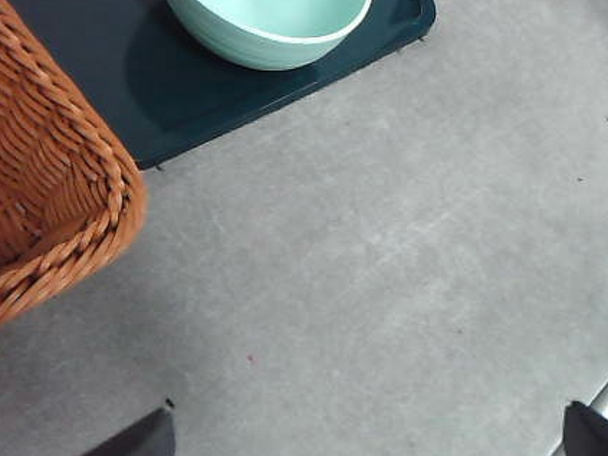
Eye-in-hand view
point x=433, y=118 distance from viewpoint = 17.0 inches.
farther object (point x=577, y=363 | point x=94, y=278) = Point x=577, y=363.
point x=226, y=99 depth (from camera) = 15.0 inches.
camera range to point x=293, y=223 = 14.3 inches.
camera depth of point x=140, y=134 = 13.9 inches.
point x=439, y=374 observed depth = 13.9 inches.
